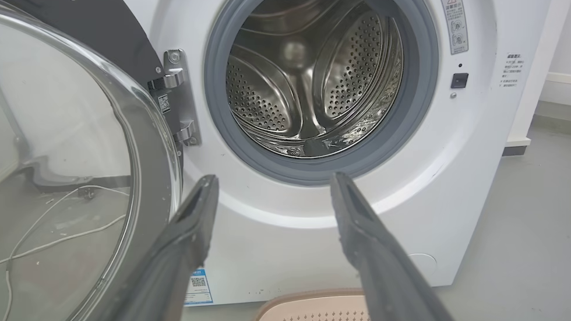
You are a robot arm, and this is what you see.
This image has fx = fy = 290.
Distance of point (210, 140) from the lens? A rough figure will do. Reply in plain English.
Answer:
The camera is 46 cm from point (210, 140).
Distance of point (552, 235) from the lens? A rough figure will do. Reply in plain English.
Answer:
The camera is 80 cm from point (552, 235).
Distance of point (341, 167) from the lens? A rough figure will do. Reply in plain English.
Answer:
The camera is 49 cm from point (341, 167).
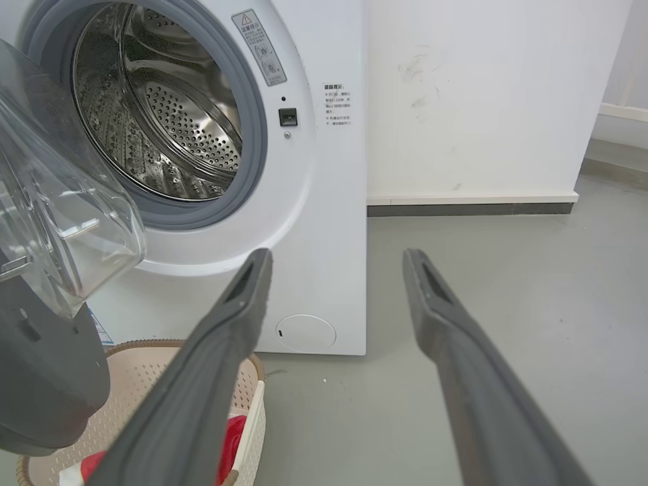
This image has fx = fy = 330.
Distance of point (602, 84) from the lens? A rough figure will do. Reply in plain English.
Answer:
The camera is 87 cm from point (602, 84).
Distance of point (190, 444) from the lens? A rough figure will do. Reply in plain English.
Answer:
The camera is 6 cm from point (190, 444).
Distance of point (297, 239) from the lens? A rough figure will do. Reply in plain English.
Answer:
The camera is 51 cm from point (297, 239).
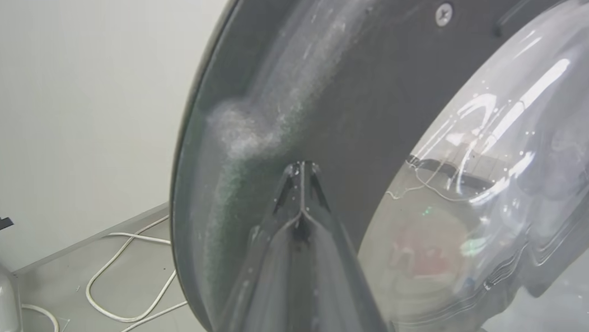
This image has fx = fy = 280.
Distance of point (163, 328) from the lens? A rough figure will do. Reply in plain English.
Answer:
The camera is 63 cm from point (163, 328).
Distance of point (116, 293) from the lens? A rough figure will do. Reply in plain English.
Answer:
The camera is 71 cm from point (116, 293).
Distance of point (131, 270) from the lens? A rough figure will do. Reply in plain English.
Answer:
The camera is 77 cm from point (131, 270).
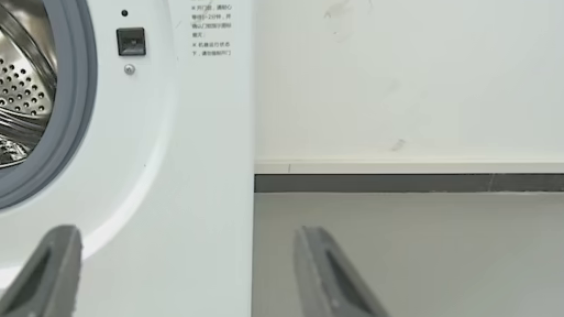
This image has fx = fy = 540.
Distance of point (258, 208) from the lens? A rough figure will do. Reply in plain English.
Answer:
The camera is 112 cm from point (258, 208).
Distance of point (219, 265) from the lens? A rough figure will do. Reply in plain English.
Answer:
The camera is 52 cm from point (219, 265).
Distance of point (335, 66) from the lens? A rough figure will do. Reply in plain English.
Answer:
The camera is 106 cm from point (335, 66).
